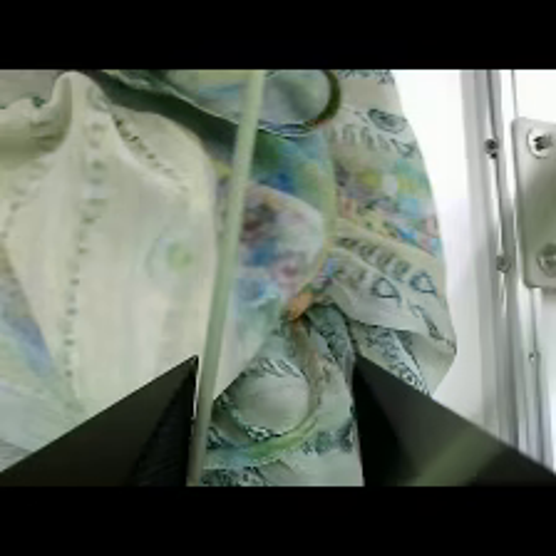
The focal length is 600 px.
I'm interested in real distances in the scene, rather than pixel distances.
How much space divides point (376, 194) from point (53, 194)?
0.167 meters

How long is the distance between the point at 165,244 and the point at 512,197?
24.0 centimetres

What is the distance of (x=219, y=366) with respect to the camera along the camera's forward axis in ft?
0.675

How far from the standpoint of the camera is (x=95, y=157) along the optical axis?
7.69 inches

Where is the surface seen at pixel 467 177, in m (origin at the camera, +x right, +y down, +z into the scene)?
(0.122, -0.064, 0.349)

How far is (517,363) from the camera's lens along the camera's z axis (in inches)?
13.27

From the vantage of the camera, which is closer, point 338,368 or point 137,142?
point 137,142

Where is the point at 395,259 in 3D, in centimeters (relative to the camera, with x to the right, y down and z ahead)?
(6.6, -1.4, 28.8)

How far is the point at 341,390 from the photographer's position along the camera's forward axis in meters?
0.265

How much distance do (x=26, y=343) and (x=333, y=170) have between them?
17.5 cm

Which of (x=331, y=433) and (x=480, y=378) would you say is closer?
(x=331, y=433)

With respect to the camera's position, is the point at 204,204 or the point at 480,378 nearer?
the point at 204,204

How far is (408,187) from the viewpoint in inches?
12.41

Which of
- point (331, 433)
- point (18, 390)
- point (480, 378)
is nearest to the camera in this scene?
point (18, 390)

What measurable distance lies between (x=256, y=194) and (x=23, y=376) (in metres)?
0.108

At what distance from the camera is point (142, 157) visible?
0.202m

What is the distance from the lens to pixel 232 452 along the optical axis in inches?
8.85

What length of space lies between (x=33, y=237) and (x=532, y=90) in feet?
1.045

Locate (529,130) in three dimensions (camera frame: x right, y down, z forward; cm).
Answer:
(16.4, -9.5, 36.2)

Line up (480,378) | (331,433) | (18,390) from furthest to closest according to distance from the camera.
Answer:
(480,378), (331,433), (18,390)

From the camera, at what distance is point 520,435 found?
1.092 ft

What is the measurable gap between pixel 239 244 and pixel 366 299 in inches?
3.16

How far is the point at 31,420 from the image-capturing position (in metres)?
0.186
